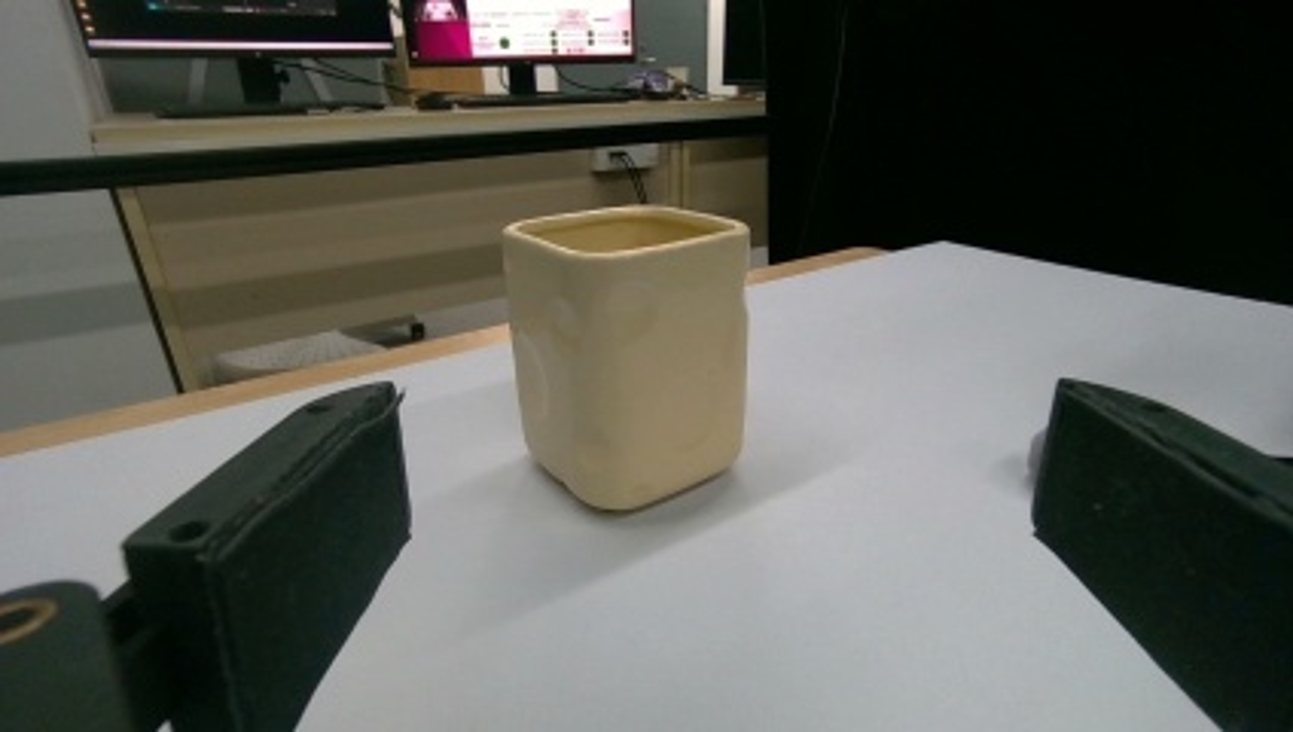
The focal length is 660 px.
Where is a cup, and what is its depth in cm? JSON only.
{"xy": [629, 358], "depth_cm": 24.0}
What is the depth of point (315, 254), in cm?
133.0
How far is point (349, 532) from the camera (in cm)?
7.6
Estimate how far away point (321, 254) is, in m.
1.33
